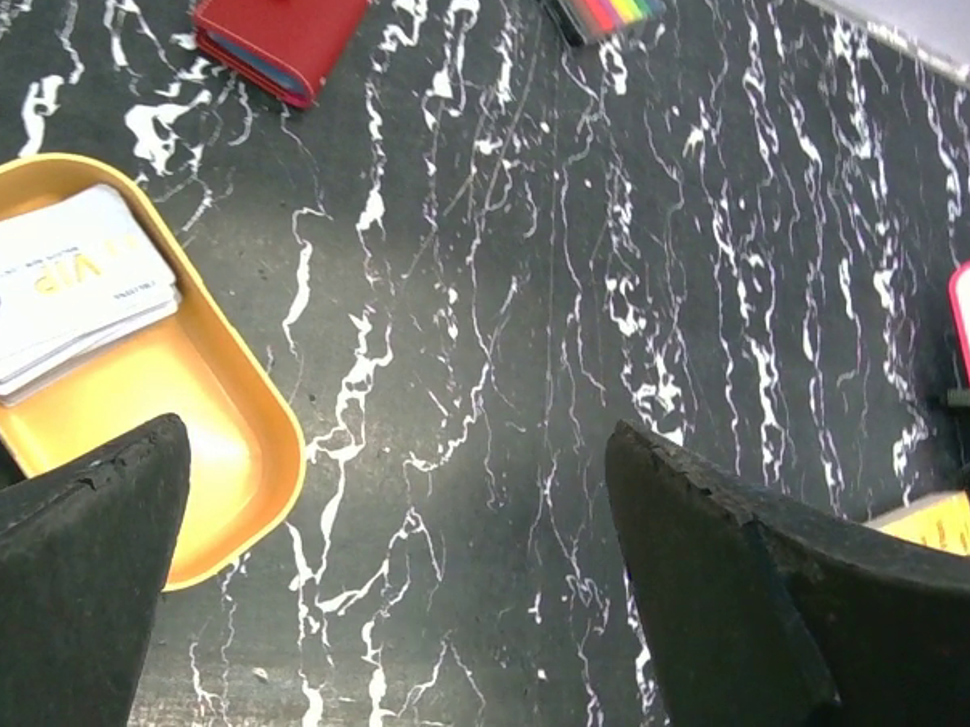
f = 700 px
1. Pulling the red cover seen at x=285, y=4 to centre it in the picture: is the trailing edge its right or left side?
left
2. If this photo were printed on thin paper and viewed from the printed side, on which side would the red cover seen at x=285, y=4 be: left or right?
left
